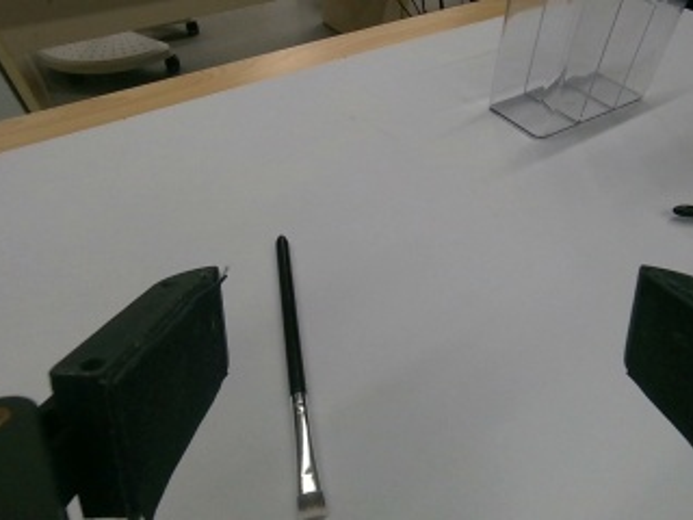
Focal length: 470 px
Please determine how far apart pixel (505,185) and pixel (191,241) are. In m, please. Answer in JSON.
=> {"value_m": 0.199}
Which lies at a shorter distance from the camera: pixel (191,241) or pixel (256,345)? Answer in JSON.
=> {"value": "pixel (256,345)"}
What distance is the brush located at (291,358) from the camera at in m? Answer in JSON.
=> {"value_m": 0.216}
